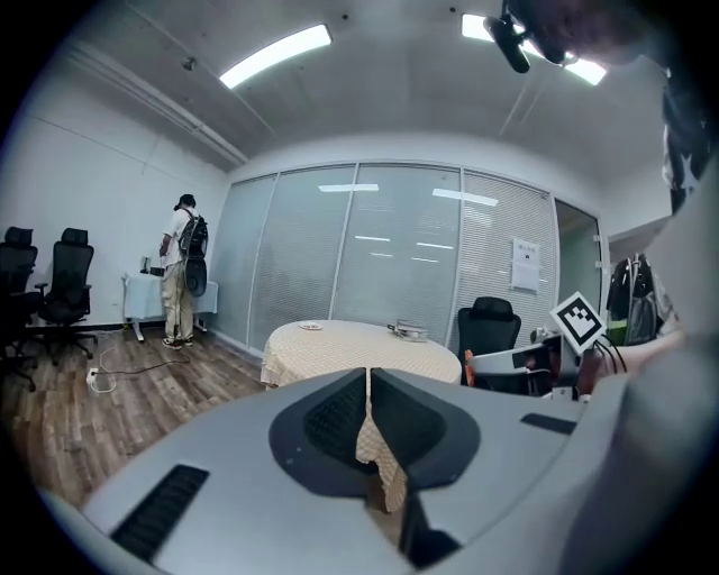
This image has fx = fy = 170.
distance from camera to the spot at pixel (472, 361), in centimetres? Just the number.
19.3
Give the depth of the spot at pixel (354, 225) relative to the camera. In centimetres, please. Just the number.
161.8
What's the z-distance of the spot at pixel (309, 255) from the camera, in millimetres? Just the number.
1714
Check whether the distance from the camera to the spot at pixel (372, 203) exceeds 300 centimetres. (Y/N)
N
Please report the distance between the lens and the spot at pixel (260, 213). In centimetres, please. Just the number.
191.6
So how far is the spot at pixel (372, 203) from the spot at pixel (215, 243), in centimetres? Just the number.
244.6
